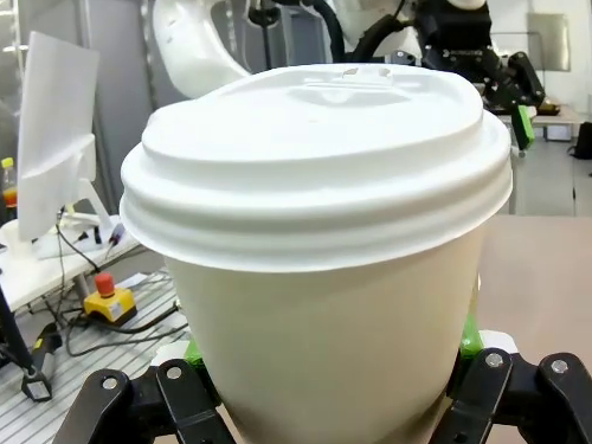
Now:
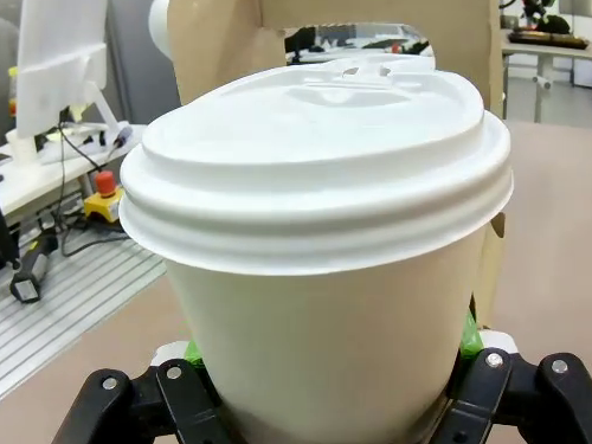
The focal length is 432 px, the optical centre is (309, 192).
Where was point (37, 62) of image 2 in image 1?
[36, 164]
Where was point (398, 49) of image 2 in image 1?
hidden
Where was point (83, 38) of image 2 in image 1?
[74, 132]
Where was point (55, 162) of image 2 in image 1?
[52, 258]
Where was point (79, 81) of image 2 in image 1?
[74, 179]
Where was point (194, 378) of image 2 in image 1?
on the gripper
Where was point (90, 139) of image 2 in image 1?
[85, 235]
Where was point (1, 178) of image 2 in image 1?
[0, 271]
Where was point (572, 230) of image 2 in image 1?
[547, 333]
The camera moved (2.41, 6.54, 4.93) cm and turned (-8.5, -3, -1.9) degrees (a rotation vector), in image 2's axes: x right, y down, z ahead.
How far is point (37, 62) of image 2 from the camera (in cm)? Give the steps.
In image 1: (36, 164)
Lens distortion: too large to triangulate
Depth: about 63.5 cm
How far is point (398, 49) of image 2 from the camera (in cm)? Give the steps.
In image 1: hidden, so can't triangulate
Depth: about 238.1 cm
